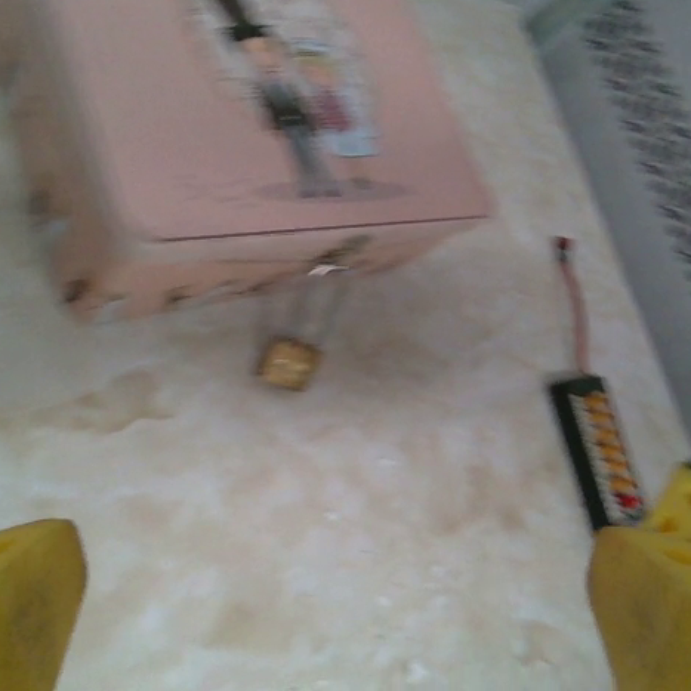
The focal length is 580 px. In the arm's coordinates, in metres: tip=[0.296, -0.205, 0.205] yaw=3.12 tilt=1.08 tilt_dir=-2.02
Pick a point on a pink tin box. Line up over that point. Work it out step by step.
Pink tin box: at (238, 129)
Spot straight below the gripper: (38, 601)
Offset right in the picture ≈ 0.018 m
Offset up in the picture ≈ 0.186 m
Picture right, in the arm's axes = (cos(yaw), sin(yaw)) = (cos(3.12), sin(3.12)) = (-1.000, 0.022)
Picture up, in the arm's axes = (-sin(yaw), cos(yaw)) = (-0.022, -1.000)
Move = offset right × picture right + offset up × picture up = 0.018 × (-1.000, 0.022) + 0.186 × (-0.022, -1.000) = (-0.022, -0.186) m
Target = tip + move = (0.296, -0.205) + (-0.022, -0.186) = (0.274, -0.391) m
Distance to move = √((-0.022)² + (-0.186)²) = 0.187 m
Lined up before moving (within 0.02 m)? 0.187 ≥ 0.02, so no
